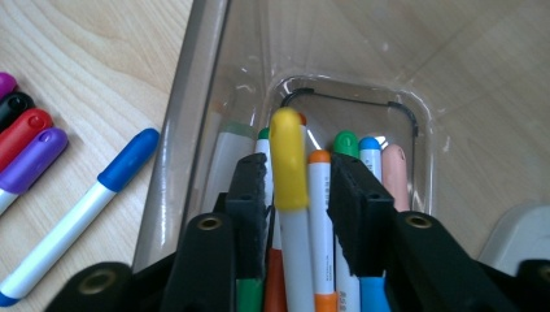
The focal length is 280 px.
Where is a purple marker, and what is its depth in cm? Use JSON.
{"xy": [35, 159], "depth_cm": 17.8}
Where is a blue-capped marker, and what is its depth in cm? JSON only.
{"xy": [121, 170], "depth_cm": 18.1}
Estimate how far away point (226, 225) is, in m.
0.067
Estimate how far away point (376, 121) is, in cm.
21.2
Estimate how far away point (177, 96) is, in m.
0.073
